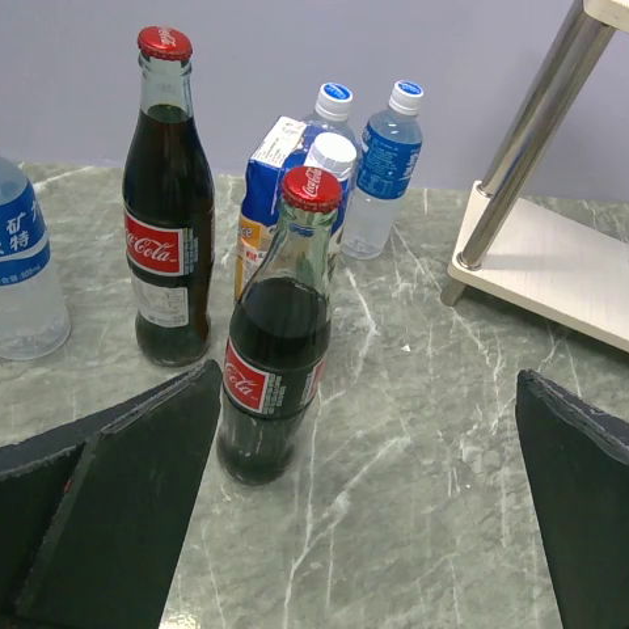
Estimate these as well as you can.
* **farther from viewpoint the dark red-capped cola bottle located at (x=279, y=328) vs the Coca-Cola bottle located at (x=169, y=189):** The Coca-Cola bottle.
